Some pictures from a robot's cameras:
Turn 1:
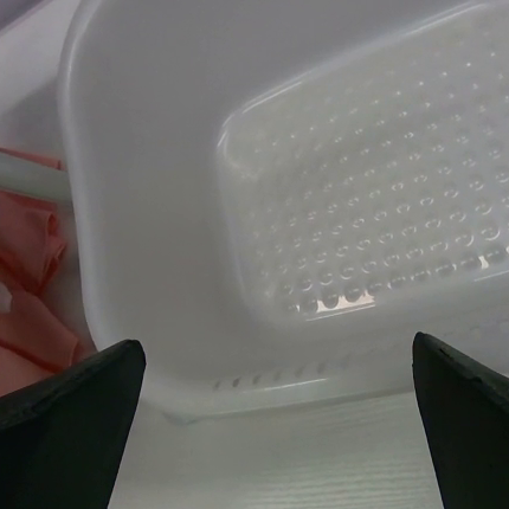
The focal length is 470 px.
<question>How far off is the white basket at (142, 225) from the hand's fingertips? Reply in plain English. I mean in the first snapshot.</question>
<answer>The gap between the jaw tips and the white basket at (142, 225) is about 21.7 cm.</answer>
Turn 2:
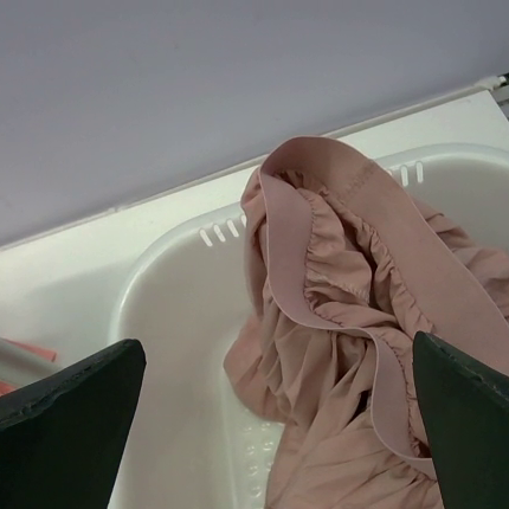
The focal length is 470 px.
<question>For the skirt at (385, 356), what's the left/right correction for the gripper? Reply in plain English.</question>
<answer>The left/right displacement of the skirt at (385, 356) relative to the tool tip is 6.0 cm to the right.</answer>
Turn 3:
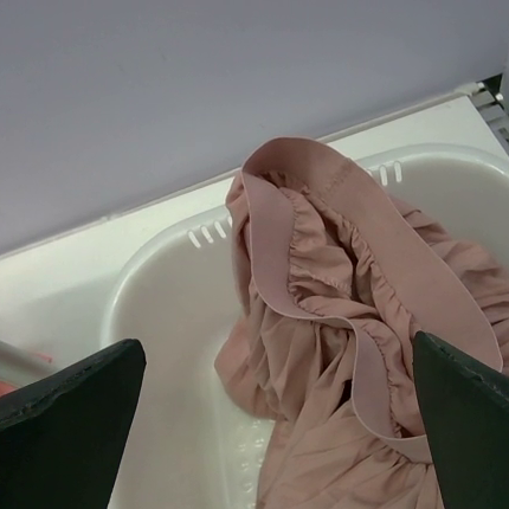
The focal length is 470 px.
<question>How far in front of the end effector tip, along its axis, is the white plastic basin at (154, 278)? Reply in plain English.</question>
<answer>Projected onto the approach axis, the distance from the fingertips to the white plastic basin at (154, 278) comes to 17.4 cm.</answer>
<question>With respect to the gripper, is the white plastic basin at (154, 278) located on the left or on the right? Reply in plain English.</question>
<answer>Relative to my fingers, the white plastic basin at (154, 278) is on my left.</answer>
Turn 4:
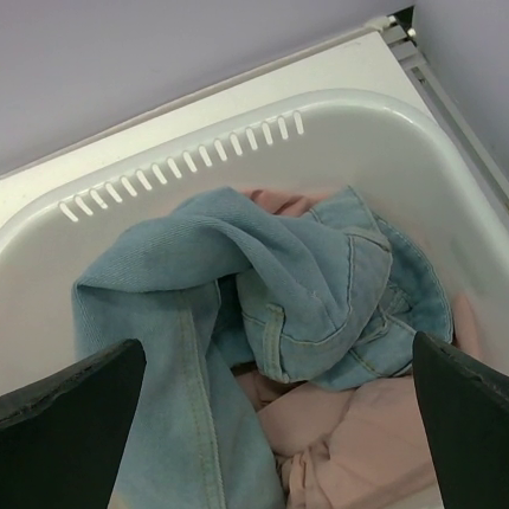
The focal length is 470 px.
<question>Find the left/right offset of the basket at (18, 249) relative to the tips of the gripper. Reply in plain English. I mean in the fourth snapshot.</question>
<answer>Compared with the fingertips, the basket at (18, 249) sits off to the side by 18.4 cm to the left.</answer>
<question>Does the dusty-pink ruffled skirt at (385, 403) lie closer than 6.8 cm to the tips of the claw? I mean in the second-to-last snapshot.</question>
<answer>Nope</answer>
